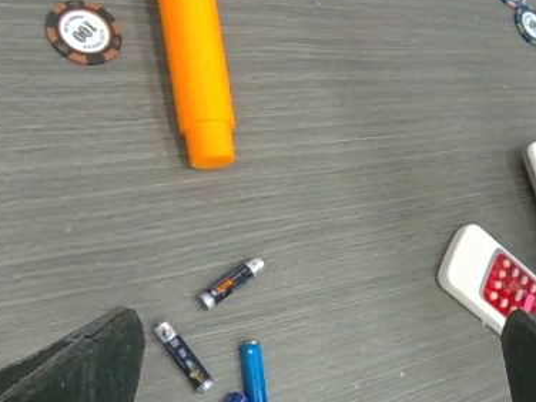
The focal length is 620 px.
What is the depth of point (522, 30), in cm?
54.7
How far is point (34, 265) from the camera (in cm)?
30.2
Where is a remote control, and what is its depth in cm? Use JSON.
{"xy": [488, 281], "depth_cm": 42.4}
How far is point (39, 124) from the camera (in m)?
0.321
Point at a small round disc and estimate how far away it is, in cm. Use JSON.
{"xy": [84, 29], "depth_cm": 34.6}
